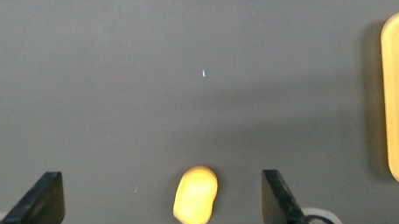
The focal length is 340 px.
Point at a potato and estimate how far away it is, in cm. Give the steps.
Position in the image: (195, 199)
Edges: (176, 192), (214, 202)
Span in the image = √((214 - 176)² + (202 - 192)²) = 39 px
Physical span ≈ 6.2 cm
Depth = focal length · physical span / span in the image = 340 · 6.2 / 39 = 54.1 cm
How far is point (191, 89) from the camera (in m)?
0.535
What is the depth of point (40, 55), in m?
0.529
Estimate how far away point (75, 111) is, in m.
0.539
